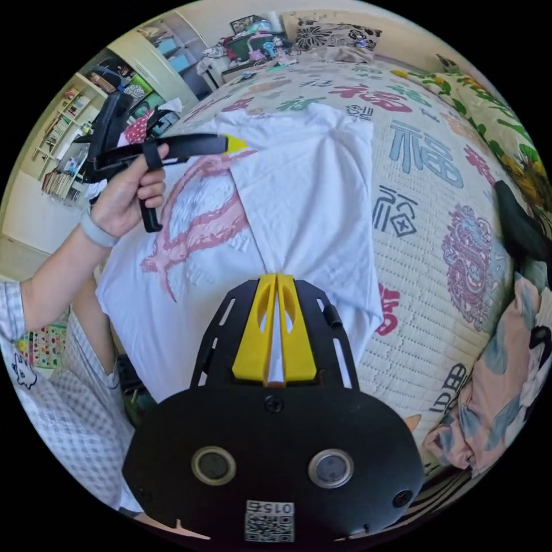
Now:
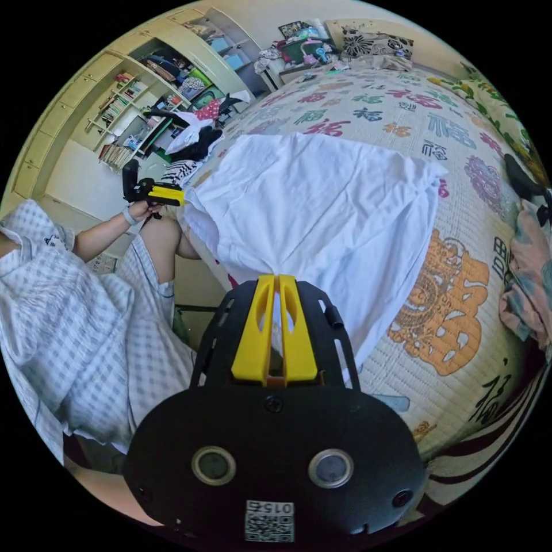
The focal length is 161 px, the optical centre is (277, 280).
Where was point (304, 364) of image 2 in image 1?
on the gripper
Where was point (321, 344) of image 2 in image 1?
on the gripper
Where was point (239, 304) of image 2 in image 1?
on the gripper
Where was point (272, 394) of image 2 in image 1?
on the gripper
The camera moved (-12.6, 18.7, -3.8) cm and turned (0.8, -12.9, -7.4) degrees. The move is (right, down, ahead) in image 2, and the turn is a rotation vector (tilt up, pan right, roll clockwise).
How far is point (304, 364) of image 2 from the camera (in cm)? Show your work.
Same point in image 1: it moves with the camera, so can't triangulate
Depth ≈ 6.2 cm
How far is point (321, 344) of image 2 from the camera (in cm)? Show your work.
Same point in image 1: it moves with the camera, so can't triangulate
Depth ≈ 7.0 cm
